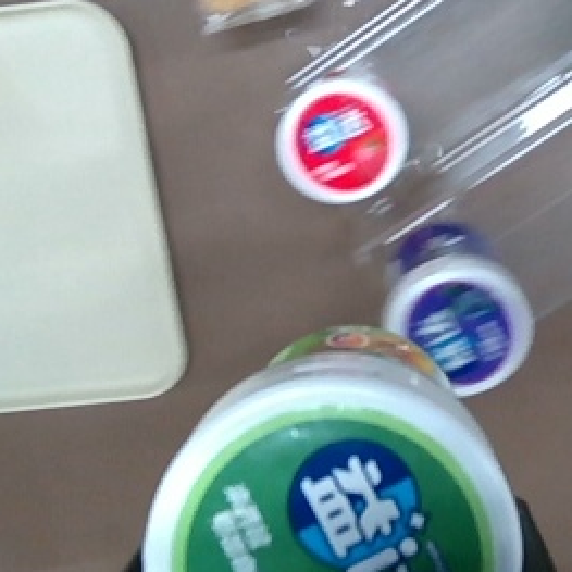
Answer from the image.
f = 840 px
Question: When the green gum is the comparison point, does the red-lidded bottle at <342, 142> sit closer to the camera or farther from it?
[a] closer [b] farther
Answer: [b]

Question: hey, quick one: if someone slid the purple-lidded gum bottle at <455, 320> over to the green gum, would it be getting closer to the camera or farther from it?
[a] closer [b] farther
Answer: [a]

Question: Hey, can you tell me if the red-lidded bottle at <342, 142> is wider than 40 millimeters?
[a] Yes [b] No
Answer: [a]

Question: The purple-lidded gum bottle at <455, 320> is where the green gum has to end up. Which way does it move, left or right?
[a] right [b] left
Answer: [a]

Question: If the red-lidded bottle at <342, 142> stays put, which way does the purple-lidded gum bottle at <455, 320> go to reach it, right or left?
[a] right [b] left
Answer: [b]

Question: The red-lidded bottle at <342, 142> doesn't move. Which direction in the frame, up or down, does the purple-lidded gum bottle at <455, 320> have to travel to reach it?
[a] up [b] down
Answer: [a]

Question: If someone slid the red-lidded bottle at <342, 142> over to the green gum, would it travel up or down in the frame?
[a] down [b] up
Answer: [a]

